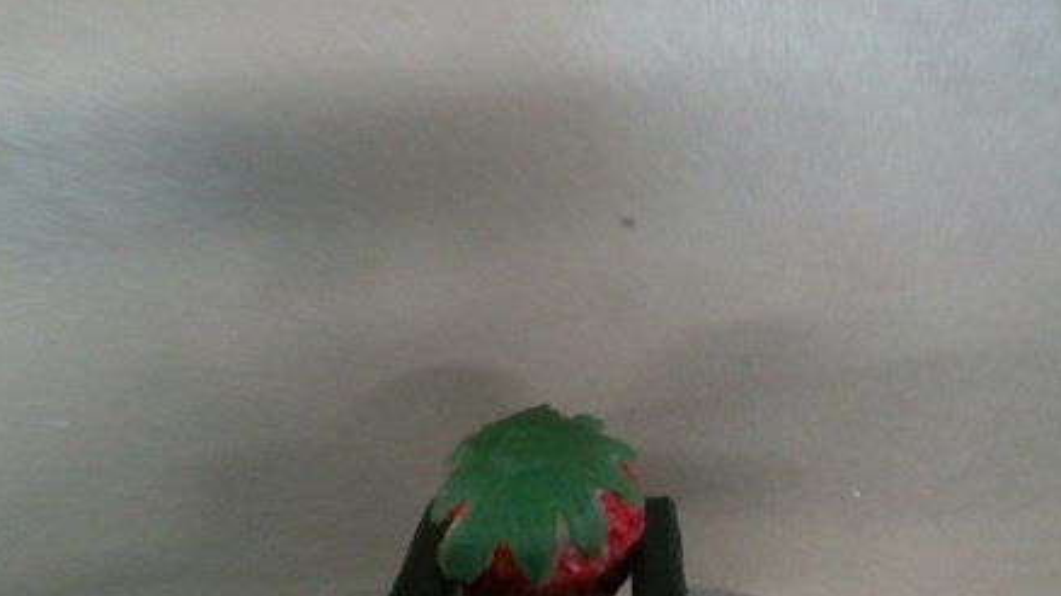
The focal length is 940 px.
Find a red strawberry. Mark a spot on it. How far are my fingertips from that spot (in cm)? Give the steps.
Where the fingertips would meet: pixel (552, 553), depth: about 16.4 cm
Red strawberry: pixel (541, 539), depth: about 13.4 cm
Ahead = object depth - fingertip depth = 13.4 - 16.4 = -3.0 cm
Right of the fingertips: about 0.0 cm
Down from the fingertips: about -1.3 cm
Total distance = sqrt(ahead^2 + right^2 + down^2) = sqrt((-3.0)^2 + 0.0^2 + (-1.3)^2) = 3.3 cm
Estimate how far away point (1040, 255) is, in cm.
18.4
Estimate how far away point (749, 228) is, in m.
0.18
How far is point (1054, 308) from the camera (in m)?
0.18
